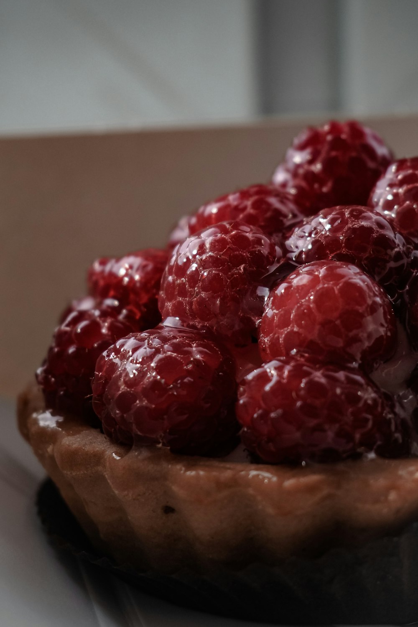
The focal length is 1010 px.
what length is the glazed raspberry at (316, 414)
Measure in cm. My estimate is 2.2 centimeters.
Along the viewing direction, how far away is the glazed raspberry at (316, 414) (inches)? 5.0 inches or so.
